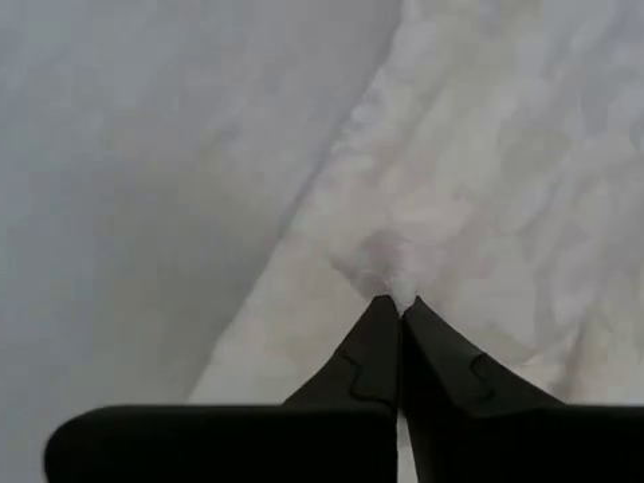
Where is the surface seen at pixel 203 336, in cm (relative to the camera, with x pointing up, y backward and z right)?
(-3.7, -17.3, -4.6)

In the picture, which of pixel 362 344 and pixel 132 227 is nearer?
pixel 362 344

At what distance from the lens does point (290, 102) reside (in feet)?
0.613

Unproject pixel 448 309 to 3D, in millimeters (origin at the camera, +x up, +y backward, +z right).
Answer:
(-28, -176, 53)

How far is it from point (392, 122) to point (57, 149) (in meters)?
0.136

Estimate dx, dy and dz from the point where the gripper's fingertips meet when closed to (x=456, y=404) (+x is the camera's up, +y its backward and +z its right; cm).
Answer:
(-0.4, 5.0, 0.0)

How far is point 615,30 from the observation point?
0.667ft

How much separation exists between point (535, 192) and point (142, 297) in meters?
0.171

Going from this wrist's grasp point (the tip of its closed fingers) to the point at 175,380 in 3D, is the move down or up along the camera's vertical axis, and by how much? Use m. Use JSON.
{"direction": "down", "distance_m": 0.035}

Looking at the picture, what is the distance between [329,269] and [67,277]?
0.100 metres

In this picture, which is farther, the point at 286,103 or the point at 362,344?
the point at 286,103

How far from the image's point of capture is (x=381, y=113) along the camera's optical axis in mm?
189

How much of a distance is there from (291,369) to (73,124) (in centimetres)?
13.0

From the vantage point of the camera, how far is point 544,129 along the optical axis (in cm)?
19.1

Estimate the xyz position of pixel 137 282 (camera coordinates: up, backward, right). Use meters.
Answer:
(-0.016, -0.173, -0.071)

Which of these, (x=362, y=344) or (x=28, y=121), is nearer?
(x=362, y=344)

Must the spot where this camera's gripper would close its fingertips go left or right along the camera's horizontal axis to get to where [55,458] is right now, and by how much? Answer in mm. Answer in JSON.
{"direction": "left", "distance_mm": 40}

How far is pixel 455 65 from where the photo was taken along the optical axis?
19.4 cm

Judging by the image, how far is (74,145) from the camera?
0.580 ft

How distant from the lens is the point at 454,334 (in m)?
0.080

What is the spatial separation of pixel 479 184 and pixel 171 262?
0.132m

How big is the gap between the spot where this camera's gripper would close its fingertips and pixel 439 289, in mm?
75

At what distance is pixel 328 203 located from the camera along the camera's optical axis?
0.590 feet

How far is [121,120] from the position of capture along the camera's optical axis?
0.586 ft

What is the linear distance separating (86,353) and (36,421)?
30 millimetres
